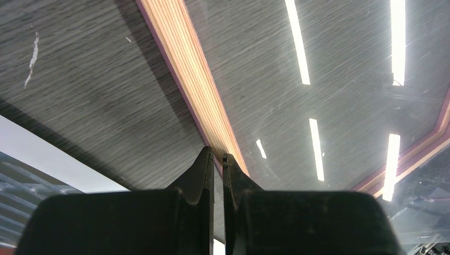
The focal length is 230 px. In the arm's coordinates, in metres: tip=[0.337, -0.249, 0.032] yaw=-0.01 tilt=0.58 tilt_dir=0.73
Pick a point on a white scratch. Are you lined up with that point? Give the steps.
White scratch: at (36, 41)
Where the gripper would land: (212, 147)
Gap right in the image ≈ -0.079 m
Gap up in the image ≈ 0.073 m
Image right, in the arm's axes = (cos(yaw), sin(yaw)) = (cos(-0.01), sin(-0.01)) = (1.000, -0.010)
Image up, in the arm's axes = (-sin(yaw), cos(yaw)) = (0.010, 1.000)
Move = gap right × image right + gap up × image up = -0.079 × (1.000, -0.010) + 0.073 × (0.010, 1.000) = (-0.078, 0.074) m
Goal = tip + move = (0.337, -0.249) + (-0.078, 0.074) = (0.259, -0.175) m
Distance to move = √((-0.078)² + 0.074²) = 0.108 m
Lined up (within 0.02 m)? 0.108 ≥ 0.02, so no
